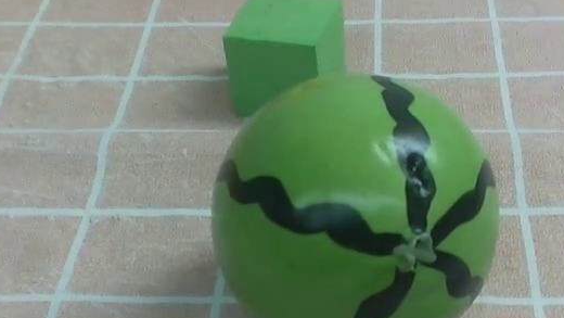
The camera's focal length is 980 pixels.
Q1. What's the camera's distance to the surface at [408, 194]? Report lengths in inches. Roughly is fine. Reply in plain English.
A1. The surface at [408, 194] appears at a camera distance of 9 inches.

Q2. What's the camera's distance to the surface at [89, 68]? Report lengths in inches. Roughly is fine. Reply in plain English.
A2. The surface at [89, 68] appears at a camera distance of 16 inches.

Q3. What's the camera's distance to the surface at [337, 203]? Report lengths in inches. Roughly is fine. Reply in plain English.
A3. The surface at [337, 203] appears at a camera distance of 9 inches.

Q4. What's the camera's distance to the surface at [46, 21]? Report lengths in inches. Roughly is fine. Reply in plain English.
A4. The surface at [46, 21] appears at a camera distance of 17 inches.

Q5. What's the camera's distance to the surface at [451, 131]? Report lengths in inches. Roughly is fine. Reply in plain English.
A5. The surface at [451, 131] appears at a camera distance of 10 inches.

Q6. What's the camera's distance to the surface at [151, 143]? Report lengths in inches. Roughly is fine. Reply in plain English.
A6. The surface at [151, 143] appears at a camera distance of 14 inches.

